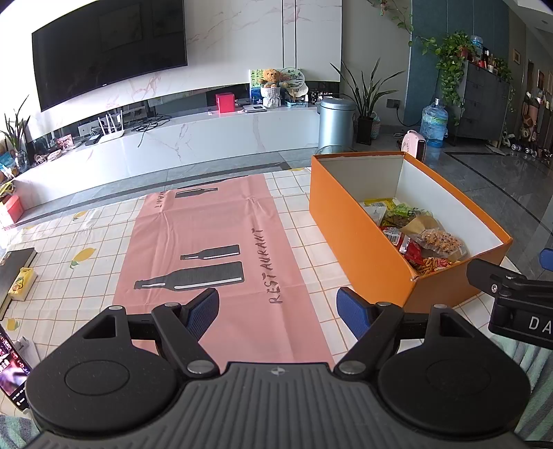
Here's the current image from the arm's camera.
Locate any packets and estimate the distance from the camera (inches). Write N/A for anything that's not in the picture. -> (421, 241), 14.0 in
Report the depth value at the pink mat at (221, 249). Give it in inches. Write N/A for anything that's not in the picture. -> 16.5 in
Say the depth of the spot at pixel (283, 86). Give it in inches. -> 66.7 in
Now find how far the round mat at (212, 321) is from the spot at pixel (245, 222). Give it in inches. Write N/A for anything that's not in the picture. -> N/A
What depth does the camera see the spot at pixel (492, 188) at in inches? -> 57.7 in
